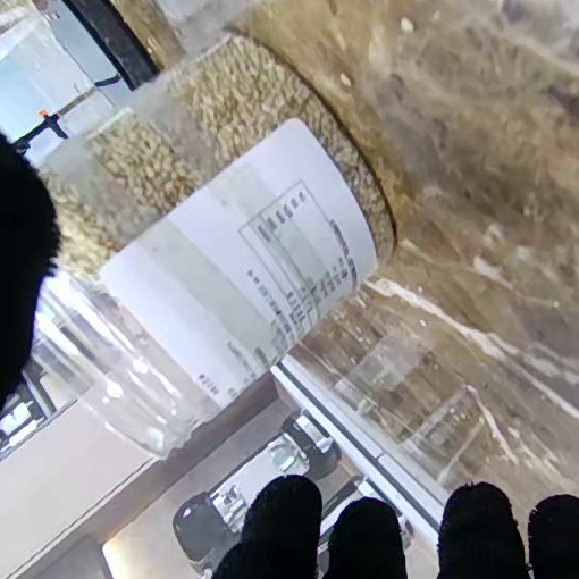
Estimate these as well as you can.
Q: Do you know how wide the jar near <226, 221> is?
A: 8 cm
